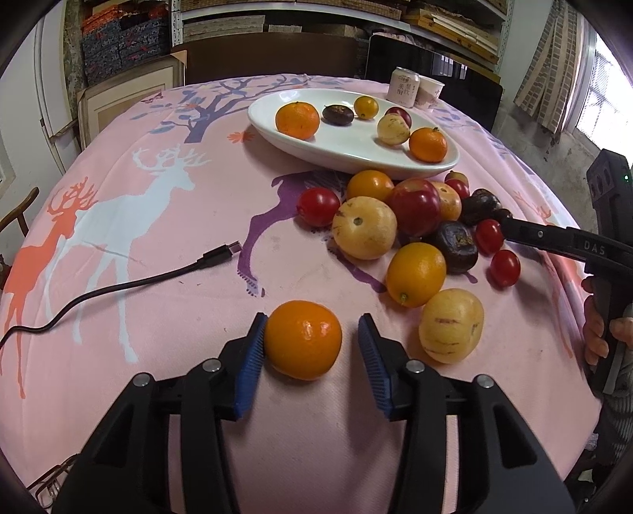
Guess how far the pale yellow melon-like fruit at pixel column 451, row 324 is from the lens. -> The camera is 10.0cm from the pale yellow melon-like fruit at pixel column 451, row 324.
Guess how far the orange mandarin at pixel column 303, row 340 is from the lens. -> The camera is 9.8cm from the orange mandarin at pixel column 303, row 340.
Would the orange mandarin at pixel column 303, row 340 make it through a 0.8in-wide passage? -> no
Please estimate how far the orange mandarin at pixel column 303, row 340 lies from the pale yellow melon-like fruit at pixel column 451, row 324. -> I get 7.0cm.
